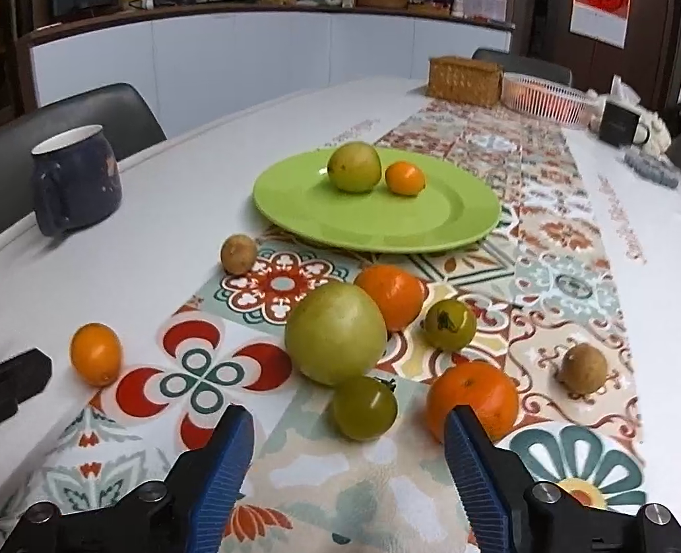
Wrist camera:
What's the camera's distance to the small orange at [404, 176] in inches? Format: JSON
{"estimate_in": 14.3}
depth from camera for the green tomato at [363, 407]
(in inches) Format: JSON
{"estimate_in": 6.6}
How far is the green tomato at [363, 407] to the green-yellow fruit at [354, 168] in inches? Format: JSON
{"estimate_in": 9.4}
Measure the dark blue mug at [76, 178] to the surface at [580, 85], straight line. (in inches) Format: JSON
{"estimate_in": 96.2}
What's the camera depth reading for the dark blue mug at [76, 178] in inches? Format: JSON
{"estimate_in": 12.1}
